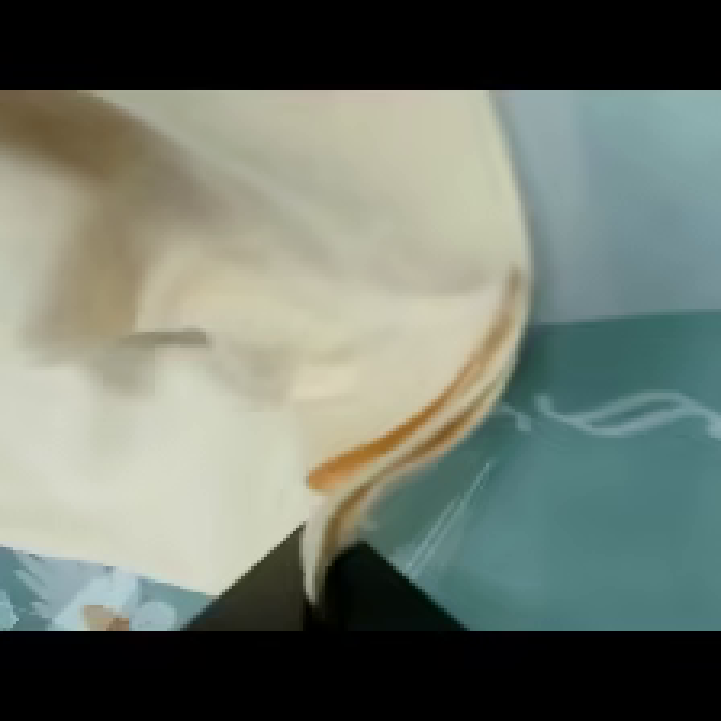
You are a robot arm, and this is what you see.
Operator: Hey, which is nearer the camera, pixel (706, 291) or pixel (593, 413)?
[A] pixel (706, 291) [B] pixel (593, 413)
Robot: A
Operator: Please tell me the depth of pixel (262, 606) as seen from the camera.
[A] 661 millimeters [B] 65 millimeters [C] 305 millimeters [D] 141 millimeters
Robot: D
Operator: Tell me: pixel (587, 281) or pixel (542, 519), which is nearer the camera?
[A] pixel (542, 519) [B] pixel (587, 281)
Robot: B
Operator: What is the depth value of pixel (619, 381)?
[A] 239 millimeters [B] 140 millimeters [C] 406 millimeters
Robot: B
